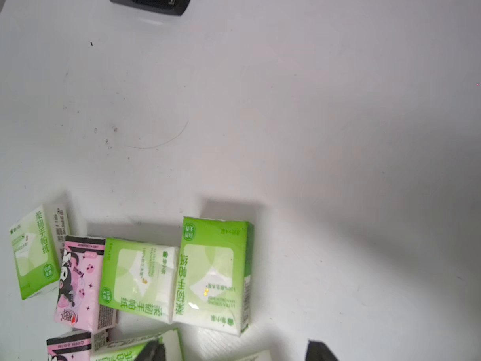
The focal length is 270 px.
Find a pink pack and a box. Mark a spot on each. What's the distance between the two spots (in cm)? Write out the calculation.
Pink pack: at (81, 312), depth ≈ 22.5 cm
Box: at (213, 286), depth ≈ 18.3 cm
Gap across the image ≈ 11.8 cm
Depth gap = 22.5 − 18.3 = 4.2 cm
Straight-line distance = √(gap across the image² + depth gap²) = √(11.8² + 4.2²) = 12.5 cm
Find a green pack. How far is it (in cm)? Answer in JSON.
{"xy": [139, 264], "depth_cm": 20.8}
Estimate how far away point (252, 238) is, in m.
0.201
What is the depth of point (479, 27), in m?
0.168
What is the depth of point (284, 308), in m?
0.192
